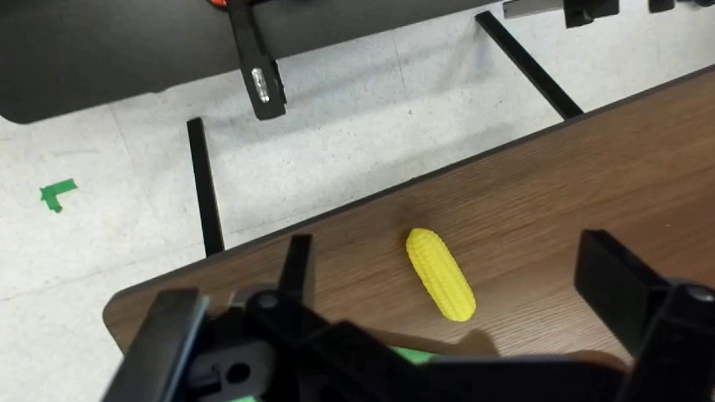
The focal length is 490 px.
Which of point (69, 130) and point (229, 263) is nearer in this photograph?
point (229, 263)

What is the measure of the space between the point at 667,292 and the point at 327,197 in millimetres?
1103

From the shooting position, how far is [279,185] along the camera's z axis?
46.76 inches

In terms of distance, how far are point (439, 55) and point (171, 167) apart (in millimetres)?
676

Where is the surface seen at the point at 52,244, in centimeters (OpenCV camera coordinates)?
(-71.4, 10.1, 115.8)

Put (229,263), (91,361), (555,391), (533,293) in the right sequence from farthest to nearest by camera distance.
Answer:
(91,361) > (533,293) > (229,263) > (555,391)

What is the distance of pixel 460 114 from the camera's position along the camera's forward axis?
1188 mm

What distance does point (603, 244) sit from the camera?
145 mm

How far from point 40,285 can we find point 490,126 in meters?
1.159

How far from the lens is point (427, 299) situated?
0.444 meters

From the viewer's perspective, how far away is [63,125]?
108.2cm

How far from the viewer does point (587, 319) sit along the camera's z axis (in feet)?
1.553

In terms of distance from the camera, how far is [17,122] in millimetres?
320

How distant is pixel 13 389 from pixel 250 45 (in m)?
1.381

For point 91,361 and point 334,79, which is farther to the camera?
point 91,361

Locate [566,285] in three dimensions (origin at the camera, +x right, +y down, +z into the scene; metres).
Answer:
(0.199, 0.081, 0.459)

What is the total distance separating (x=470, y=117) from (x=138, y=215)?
83.4 cm

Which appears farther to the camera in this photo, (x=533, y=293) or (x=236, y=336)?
(x=533, y=293)

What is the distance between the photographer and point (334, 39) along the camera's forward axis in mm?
332

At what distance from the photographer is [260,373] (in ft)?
0.382

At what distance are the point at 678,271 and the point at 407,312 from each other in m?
0.272

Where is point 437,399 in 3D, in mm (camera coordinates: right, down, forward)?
(12, 31, 75)

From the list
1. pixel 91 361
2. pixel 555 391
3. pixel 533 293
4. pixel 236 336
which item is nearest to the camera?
pixel 555 391
